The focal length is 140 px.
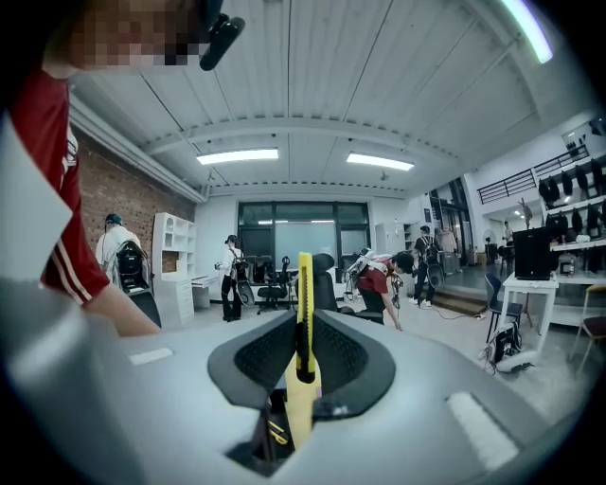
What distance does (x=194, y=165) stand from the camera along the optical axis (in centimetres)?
213.4

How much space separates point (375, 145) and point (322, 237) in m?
2.345

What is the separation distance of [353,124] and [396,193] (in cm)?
270.2

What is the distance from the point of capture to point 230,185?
3130mm

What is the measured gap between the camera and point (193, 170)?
2268 millimetres

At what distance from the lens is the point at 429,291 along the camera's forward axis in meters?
2.284

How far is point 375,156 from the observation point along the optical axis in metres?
1.743

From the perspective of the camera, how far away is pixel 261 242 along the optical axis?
3.491m

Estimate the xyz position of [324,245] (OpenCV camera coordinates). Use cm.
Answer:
(47.3, 14.7, 360.9)

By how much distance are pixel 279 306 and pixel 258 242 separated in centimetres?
163.1

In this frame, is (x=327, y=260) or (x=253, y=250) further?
(x=253, y=250)

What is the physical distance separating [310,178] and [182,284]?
3.264 m

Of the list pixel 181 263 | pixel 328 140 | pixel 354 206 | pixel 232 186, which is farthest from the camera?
pixel 354 206

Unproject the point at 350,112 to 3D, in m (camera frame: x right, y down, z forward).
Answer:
(0.554, -1.574, 1.367)

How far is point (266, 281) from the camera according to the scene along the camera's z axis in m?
3.355

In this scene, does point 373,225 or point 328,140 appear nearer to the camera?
point 328,140

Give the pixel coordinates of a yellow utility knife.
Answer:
[304,284]

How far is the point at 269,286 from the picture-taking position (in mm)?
2688
